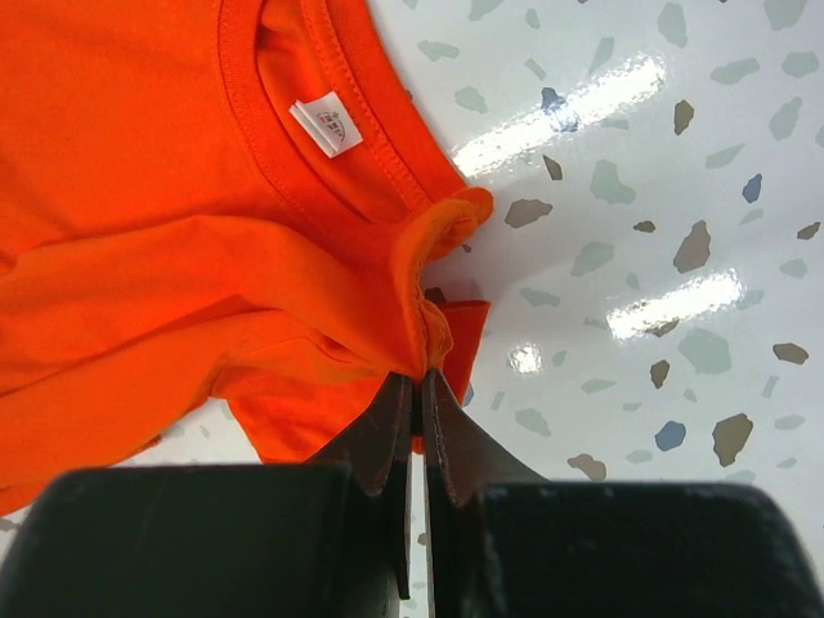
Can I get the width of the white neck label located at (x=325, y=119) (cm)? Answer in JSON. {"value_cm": 1.9}
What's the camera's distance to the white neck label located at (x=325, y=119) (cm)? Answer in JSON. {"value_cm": 22.7}
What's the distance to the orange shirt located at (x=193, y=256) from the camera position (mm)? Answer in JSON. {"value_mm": 255}
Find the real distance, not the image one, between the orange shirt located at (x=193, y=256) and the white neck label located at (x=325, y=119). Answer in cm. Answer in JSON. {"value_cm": 9.7}
